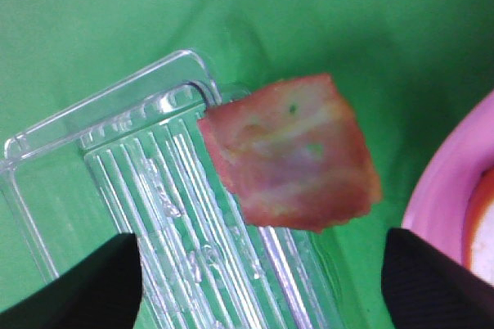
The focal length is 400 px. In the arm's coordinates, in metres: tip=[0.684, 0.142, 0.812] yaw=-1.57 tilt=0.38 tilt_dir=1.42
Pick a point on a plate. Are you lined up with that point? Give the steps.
Plate: at (489, 134)
Going straight down, the gripper lands at: (319, 172)
Gap right in the picture ~ 0.064 m
Gap up in the picture ~ 0.031 m
Picture right, in the arm's axes = (cos(yaw), sin(yaw)) = (cos(-1.57), sin(-1.57)) = (0.001, -1.000)
Picture up, in the arm's axes = (-sin(yaw), cos(yaw)) = (1.000, 0.001)
Move = gap right * picture right + gap up * picture up = 0.064 * (0.001, -1.000) + 0.031 * (1.000, 0.001) = (0.031, -0.064) m
Target = tip + move = (0.684, 0.142) + (0.031, -0.064) = (0.715, 0.078) m
Length of the move = sqrt(0.031**2 + (-0.064)**2) = 0.071 m
Lined up (within 0.02 m)? 0.071 >= 0.02, so no
